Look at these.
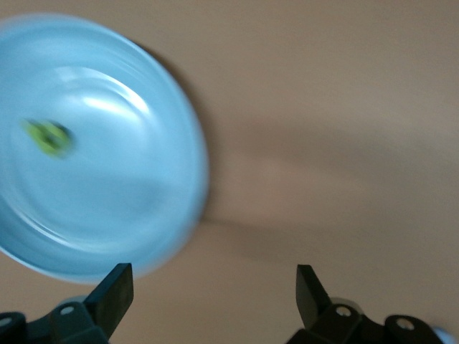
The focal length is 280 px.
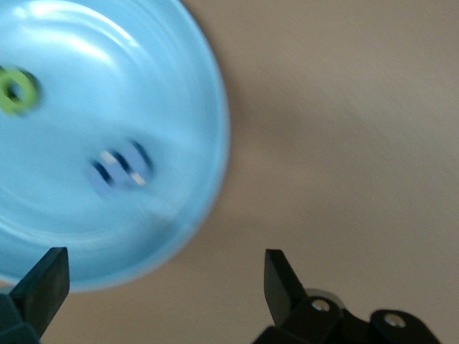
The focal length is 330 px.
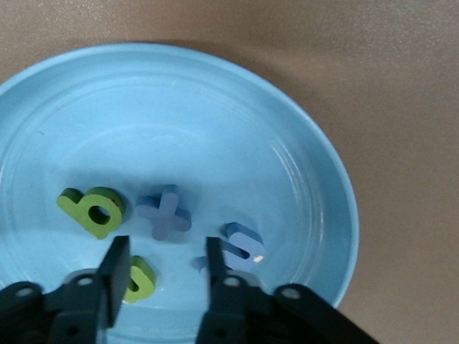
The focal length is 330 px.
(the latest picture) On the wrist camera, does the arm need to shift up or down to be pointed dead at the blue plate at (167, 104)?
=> up
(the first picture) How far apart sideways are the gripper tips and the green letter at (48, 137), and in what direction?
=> left by 5.3 inches
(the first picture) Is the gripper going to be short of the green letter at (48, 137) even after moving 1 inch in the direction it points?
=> yes
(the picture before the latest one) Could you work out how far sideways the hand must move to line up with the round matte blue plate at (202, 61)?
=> right by 0.7 inches
